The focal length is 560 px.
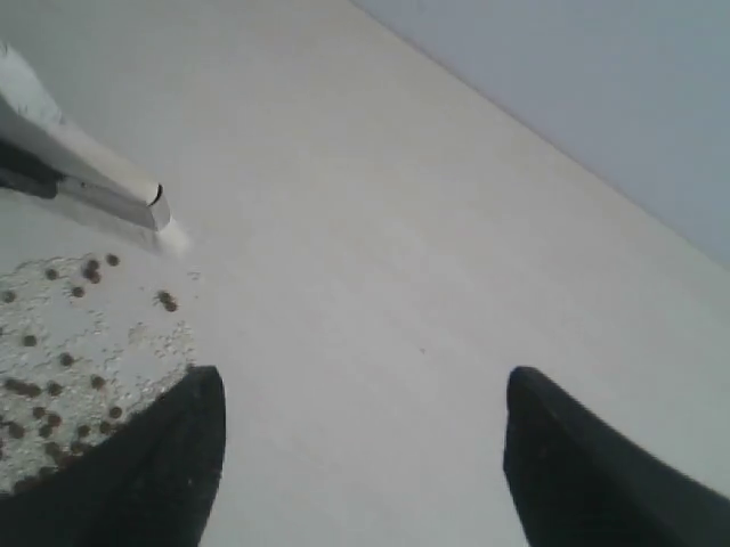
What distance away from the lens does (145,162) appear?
1.515 ft

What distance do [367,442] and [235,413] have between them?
0.094m

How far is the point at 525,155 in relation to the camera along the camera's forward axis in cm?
50.7

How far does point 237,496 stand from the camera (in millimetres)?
370

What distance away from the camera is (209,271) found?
16.95 inches

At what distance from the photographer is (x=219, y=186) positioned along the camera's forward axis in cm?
46.1

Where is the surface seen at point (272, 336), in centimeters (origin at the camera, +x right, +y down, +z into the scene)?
(-6.7, 6.3, 41.6)

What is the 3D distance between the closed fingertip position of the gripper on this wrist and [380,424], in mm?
293

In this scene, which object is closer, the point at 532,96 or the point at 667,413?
the point at 667,413

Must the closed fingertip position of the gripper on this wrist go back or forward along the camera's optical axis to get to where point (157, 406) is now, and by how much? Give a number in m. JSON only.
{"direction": "back", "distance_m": 0.024}

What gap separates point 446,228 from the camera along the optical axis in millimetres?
469

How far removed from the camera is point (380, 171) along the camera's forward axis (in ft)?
1.587

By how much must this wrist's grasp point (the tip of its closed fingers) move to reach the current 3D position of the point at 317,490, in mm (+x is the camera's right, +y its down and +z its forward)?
(-32, 126, 257)

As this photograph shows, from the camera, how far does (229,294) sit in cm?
42.5

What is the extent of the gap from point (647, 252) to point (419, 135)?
219 mm

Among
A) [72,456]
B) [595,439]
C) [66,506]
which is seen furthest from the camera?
[72,456]

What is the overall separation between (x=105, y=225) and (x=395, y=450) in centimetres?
27.6

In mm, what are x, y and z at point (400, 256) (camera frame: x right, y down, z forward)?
(30, 4, 454)

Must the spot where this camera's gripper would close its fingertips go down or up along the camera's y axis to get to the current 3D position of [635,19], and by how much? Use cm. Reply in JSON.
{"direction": "up", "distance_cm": 18.8}

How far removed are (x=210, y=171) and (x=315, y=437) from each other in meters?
0.228

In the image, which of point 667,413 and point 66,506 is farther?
point 667,413

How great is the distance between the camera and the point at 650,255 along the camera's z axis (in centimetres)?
47.9

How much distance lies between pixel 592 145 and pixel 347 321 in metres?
0.258

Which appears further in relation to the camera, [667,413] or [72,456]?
[667,413]

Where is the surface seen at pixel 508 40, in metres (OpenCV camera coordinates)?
(0.118, -0.173, 0.462)

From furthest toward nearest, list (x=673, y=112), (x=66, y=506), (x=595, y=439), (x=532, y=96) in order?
1. (x=532, y=96)
2. (x=673, y=112)
3. (x=595, y=439)
4. (x=66, y=506)

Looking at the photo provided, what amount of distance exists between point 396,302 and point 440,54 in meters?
0.246
